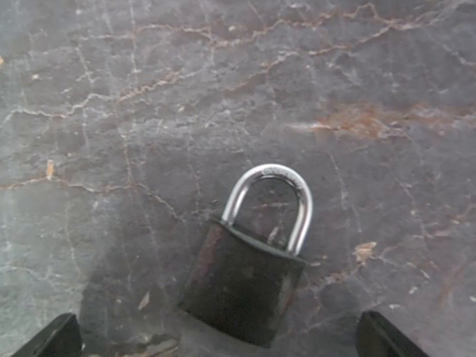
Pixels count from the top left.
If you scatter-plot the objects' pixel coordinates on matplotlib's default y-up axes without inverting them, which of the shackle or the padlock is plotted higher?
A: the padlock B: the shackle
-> A
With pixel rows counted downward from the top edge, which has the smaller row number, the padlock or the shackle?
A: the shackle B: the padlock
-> A
